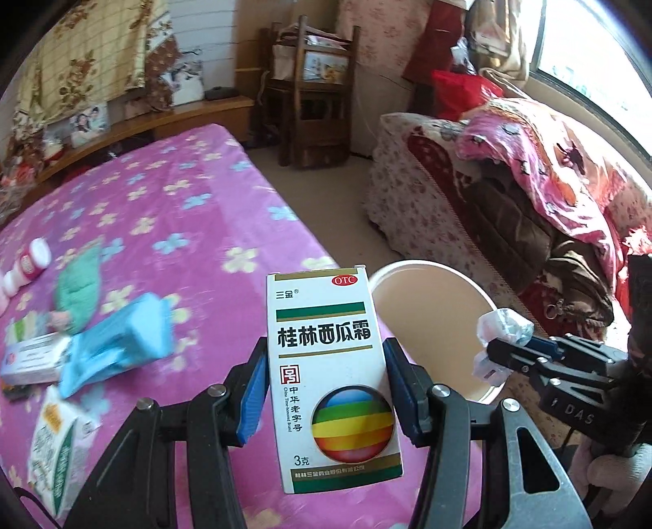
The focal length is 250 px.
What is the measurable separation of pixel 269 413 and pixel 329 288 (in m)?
0.11

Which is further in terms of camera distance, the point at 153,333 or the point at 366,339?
the point at 153,333

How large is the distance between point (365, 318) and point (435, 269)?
34.4 centimetres

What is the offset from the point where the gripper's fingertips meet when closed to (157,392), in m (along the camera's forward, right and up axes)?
(0.020, -0.132, -0.054)

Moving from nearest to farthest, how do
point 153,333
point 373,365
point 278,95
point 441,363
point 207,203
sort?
point 373,365 < point 153,333 < point 207,203 < point 441,363 < point 278,95

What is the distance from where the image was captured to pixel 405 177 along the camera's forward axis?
0.74 m

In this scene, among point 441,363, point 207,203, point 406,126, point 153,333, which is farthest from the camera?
point 406,126

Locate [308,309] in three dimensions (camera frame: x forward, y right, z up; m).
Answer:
(0.113, -0.008, -0.013)

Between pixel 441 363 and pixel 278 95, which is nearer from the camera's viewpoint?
pixel 441 363

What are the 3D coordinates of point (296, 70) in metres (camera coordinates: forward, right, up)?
(0.919, -0.146, 1.046)

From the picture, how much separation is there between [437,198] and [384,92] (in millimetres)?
1055

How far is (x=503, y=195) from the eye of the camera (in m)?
0.45

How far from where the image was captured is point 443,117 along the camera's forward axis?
72.7 cm

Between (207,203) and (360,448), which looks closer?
(360,448)

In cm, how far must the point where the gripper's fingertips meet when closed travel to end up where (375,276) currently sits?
25.3

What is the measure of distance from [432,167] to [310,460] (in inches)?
27.90

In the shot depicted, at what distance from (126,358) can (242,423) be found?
5.59 inches

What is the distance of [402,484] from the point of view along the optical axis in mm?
131

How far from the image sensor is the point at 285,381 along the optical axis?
95 millimetres

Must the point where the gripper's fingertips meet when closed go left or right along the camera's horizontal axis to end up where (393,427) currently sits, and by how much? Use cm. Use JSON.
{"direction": "right", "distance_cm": 2.8}

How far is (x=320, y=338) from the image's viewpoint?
4.15 inches

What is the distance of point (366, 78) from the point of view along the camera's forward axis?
1.12m

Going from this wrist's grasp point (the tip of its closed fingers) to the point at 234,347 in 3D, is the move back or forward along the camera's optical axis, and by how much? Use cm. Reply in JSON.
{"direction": "forward", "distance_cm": 5.8}

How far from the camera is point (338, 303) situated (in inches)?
4.54

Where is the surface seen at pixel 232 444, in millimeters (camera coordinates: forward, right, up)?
(61, -28, -51)

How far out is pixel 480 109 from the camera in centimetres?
47.5

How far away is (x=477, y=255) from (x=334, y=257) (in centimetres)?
49.2
